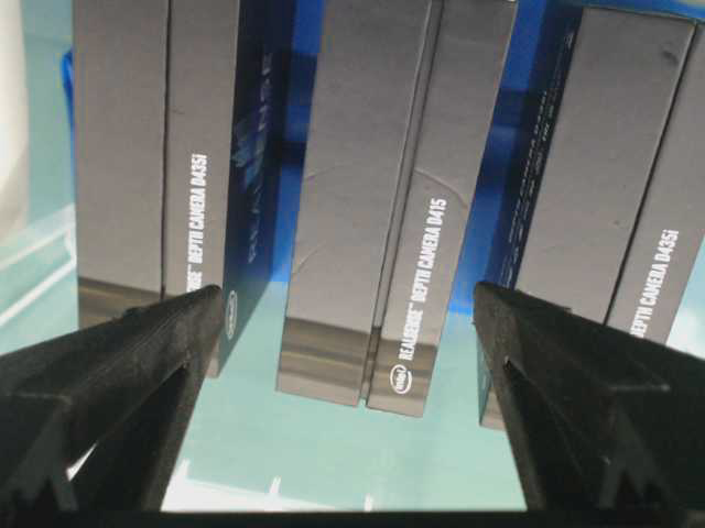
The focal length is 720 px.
Depth of point (590, 361) from the viewer? Answer in mm.
Answer: I'd estimate 100mm.
Report the point-to-point distance between point (192, 319) and point (590, 361). Answer in mm.
Answer: Just about 71mm.
How far off is point (140, 268) from whoever took this picture? Answer in mm.
Answer: I'd say 250mm.
